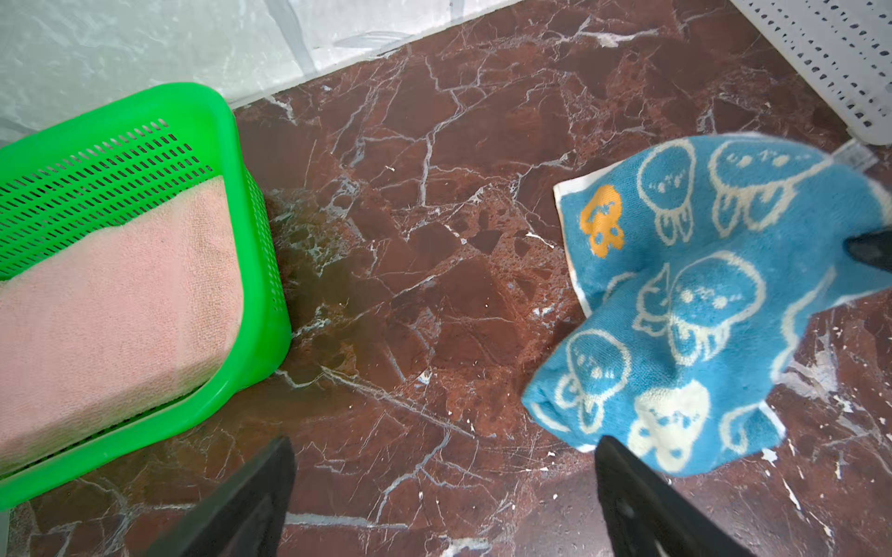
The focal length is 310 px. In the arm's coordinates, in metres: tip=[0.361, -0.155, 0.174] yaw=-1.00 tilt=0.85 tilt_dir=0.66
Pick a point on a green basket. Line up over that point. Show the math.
Green basket: pixel (85, 175)
Spot straight below the gripper: (464, 427)
Offset right in the image: about -0.333 m
Offset up in the image: about 0.201 m
Image right, in the arm's axes = (cos(yaw), sin(yaw)) = (cos(-1.00), sin(-1.00)) = (0.540, -0.841)
Image up, in the arm's axes = (-sin(yaw), cos(yaw)) = (0.841, 0.540)
Move = offset right * image right + offset up * image up = -0.333 * (0.540, -0.841) + 0.201 * (0.841, 0.540) = (-0.011, 0.389) m
New position = tip + move = (0.361, -0.155) + (-0.011, 0.389) = (0.350, 0.234) m
Distance to move = sqrt((-0.011)^2 + 0.389^2) = 0.389 m
Already lined up (within 0.02 m)? 0.389 >= 0.02, so no
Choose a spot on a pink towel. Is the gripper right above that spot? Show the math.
Pink towel: pixel (122, 316)
Spot straight below the gripper: (464, 427)
Offset right in the image: about -0.288 m
Offset up in the image: about 0.085 m
Image right, in the arm's axes = (cos(yaw), sin(yaw)) = (cos(-1.00), sin(-1.00)) = (0.540, -0.841)
Image up, in the arm's axes = (-sin(yaw), cos(yaw)) = (0.841, 0.540)
Move = offset right * image right + offset up * image up = -0.288 * (0.540, -0.841) + 0.085 * (0.841, 0.540) = (-0.084, 0.288) m
New position = tip + move = (0.361, -0.155) + (-0.084, 0.288) = (0.277, 0.133) m
Distance to move = sqrt((-0.084)^2 + 0.288^2) = 0.300 m
Lined up (within 0.02 m)? 0.300 >= 0.02, so no
